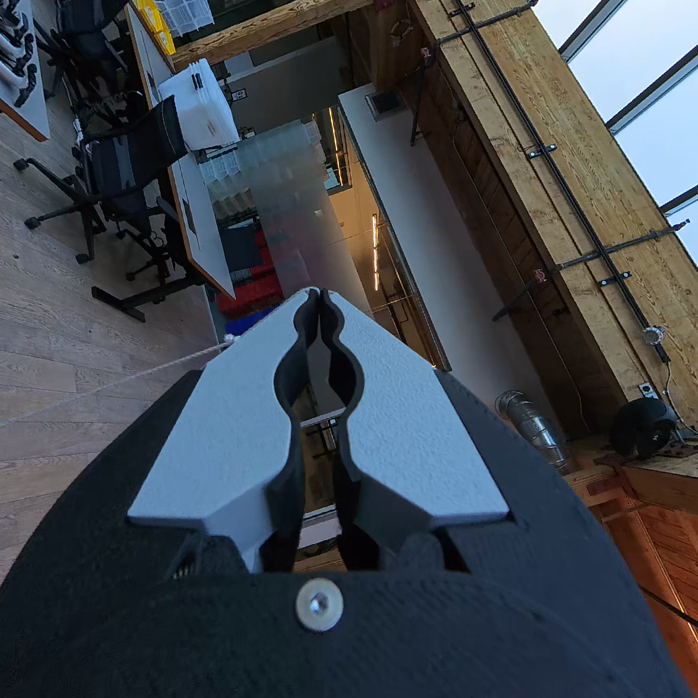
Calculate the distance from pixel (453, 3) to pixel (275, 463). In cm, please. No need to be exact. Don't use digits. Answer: Four hundred ninety-two centimetres.
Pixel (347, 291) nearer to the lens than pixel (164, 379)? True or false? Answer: False.
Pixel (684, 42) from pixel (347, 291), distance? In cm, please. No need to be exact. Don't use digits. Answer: Three hundred thirty-seven centimetres.
